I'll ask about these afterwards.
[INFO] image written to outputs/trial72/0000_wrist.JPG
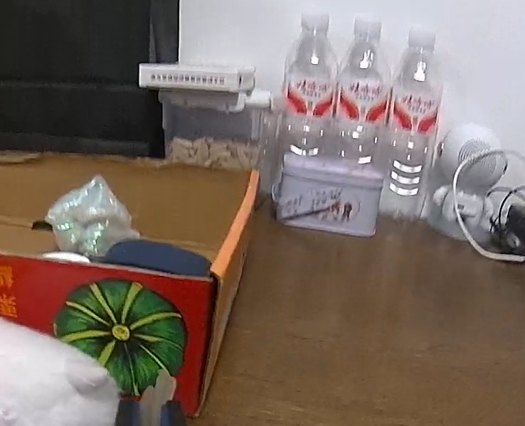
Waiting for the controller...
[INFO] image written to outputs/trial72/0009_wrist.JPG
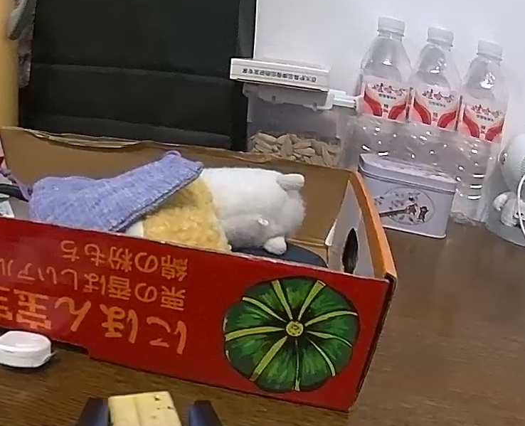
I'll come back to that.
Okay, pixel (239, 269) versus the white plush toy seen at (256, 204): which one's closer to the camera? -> pixel (239, 269)
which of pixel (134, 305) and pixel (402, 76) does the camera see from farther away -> pixel (402, 76)
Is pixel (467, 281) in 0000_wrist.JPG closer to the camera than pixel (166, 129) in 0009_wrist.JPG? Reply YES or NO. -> YES
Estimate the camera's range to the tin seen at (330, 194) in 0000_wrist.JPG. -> 53.7 cm
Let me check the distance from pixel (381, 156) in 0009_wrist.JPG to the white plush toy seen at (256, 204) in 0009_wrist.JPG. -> 32.8 cm
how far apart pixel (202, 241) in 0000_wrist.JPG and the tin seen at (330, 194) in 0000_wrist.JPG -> 15.9 cm
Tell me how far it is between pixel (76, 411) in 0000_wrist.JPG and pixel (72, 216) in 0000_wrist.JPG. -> 21.6 cm
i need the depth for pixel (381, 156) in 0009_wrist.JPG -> 60.2 cm
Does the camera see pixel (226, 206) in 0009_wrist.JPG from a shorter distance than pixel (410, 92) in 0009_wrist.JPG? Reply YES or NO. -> YES
